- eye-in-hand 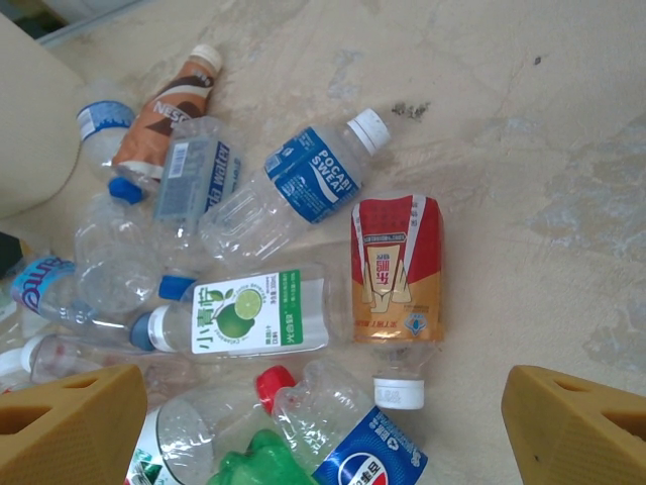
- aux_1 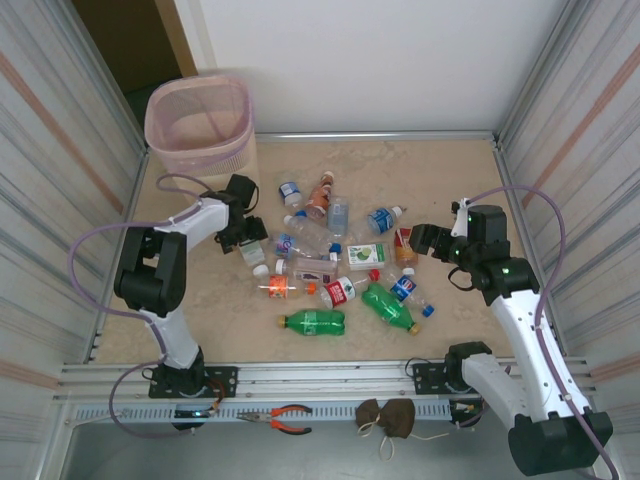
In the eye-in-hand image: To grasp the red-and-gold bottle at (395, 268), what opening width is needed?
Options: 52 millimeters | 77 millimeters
52 millimeters
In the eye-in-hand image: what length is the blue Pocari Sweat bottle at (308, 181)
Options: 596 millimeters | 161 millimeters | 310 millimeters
161 millimeters
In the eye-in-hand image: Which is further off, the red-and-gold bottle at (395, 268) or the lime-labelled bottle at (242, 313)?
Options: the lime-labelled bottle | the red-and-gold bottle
the lime-labelled bottle
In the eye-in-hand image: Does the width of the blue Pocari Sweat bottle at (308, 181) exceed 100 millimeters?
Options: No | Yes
No
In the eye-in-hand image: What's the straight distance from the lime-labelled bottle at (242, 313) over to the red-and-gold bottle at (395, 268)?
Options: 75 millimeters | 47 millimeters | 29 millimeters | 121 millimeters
121 millimeters
